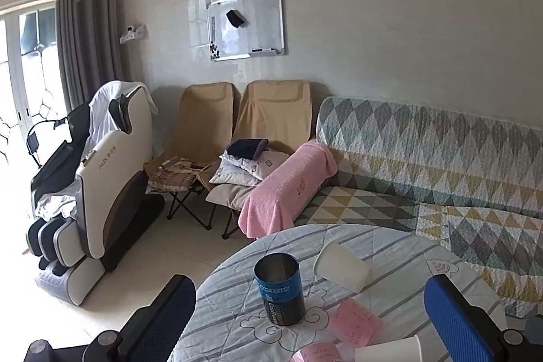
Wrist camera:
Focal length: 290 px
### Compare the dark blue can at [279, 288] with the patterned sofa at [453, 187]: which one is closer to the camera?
dark blue can

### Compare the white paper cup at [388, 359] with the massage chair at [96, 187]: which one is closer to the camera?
white paper cup

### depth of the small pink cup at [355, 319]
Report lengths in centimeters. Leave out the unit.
37.0

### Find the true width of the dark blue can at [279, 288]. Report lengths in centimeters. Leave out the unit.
6.0

